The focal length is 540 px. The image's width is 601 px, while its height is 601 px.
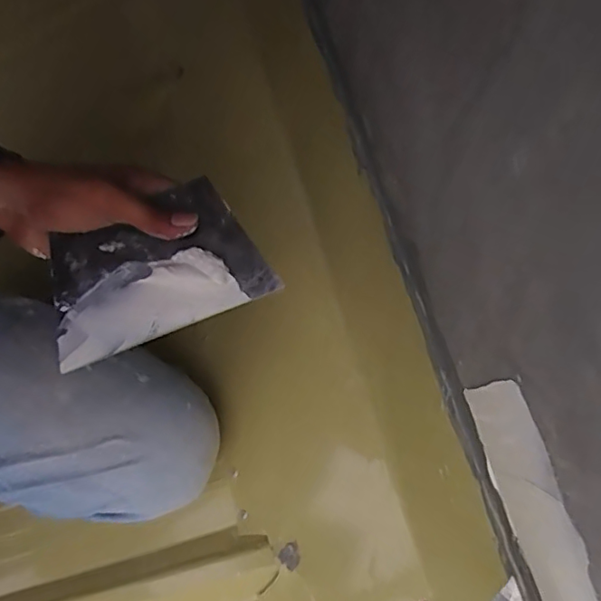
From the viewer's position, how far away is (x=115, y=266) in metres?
0.366

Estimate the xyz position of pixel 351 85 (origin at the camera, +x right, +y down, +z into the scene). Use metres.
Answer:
(0.041, -0.172, 0.431)

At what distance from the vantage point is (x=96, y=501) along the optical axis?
1.422 feet

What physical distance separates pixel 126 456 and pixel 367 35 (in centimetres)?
35.6

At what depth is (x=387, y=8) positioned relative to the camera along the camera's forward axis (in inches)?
12.00

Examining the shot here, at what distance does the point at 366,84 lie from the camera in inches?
14.96

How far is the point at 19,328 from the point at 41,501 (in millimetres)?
140

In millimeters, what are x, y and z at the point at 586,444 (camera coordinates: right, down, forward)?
(110, 55, 207)

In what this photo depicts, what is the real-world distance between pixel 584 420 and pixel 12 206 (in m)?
0.347

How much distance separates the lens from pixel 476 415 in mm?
316

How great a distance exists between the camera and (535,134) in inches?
7.37

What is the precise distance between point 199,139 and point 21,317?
344mm

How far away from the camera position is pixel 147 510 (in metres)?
0.451

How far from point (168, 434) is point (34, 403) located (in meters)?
0.104

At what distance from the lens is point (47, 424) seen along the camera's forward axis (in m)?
0.412

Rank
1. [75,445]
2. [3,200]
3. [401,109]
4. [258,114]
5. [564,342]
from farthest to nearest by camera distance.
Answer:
1. [258,114]
2. [75,445]
3. [3,200]
4. [401,109]
5. [564,342]

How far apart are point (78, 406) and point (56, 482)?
0.206 ft

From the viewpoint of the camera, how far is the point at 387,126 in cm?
35.1

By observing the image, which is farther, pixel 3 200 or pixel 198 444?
pixel 198 444

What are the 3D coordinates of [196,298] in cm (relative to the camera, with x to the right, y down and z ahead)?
(-6.9, -0.2, 35.7)

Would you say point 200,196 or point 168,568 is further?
point 168,568

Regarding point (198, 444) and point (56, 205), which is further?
point (198, 444)

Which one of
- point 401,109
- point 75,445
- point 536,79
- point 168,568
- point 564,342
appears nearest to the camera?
point 536,79
